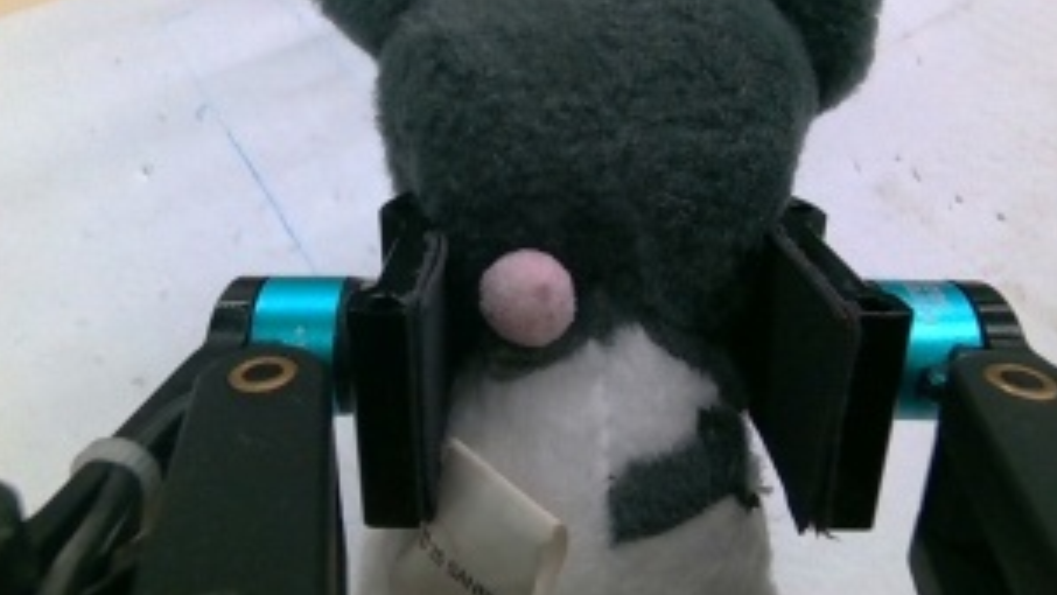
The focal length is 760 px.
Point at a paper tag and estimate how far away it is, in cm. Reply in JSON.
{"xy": [477, 568], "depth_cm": 7.7}
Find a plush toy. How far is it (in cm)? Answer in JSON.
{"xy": [610, 68], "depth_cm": 8.1}
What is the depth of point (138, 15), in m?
0.342
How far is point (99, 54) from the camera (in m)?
0.324
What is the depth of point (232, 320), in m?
0.081
